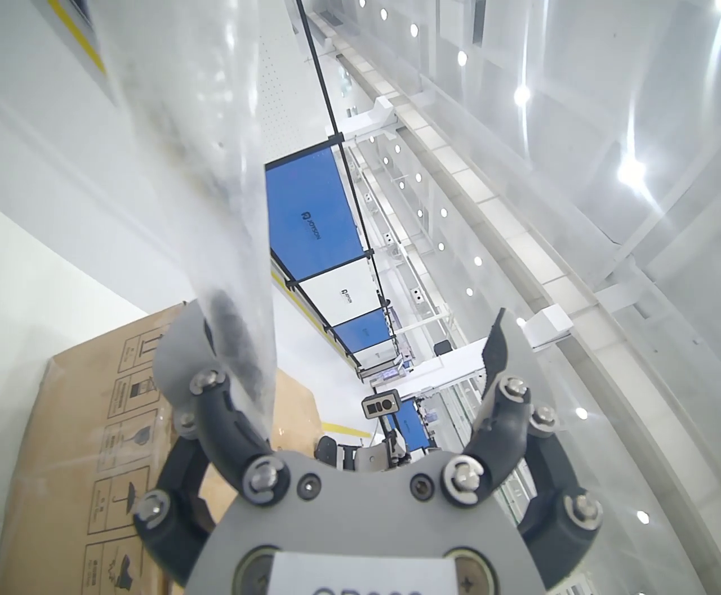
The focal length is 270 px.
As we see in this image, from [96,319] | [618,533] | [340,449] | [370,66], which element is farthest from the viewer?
[370,66]

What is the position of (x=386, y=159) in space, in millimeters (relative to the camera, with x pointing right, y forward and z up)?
(588, 7785, 4024)

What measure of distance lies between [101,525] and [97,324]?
0.250 metres

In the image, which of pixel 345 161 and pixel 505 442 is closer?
pixel 505 442

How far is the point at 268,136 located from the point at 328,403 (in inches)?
110.20

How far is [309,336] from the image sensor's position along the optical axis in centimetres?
348.4

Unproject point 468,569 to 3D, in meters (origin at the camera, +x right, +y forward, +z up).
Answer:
(0.019, 0.046, -0.050)

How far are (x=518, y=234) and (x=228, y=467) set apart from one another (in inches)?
247.13

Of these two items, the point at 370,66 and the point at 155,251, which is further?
the point at 370,66

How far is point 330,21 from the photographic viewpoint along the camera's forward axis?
730.4 centimetres

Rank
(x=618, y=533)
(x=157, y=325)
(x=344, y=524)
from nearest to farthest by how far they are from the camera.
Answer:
(x=344, y=524) < (x=157, y=325) < (x=618, y=533)

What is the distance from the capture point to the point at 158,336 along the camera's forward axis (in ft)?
0.773

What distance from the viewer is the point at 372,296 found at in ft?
13.234

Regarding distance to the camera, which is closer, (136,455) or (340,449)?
(136,455)

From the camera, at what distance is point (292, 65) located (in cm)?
166.6

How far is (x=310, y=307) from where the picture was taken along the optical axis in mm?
3853

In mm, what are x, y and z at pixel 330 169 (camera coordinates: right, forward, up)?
(-307, 2306, 1105)

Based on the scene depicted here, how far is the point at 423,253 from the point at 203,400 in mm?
7640

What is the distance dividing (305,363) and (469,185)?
523.4 cm

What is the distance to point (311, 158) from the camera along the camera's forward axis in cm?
218.4

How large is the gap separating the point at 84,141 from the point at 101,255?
571 millimetres

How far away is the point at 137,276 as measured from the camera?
3.793 ft

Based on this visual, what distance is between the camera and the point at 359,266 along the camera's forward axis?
3.451 meters
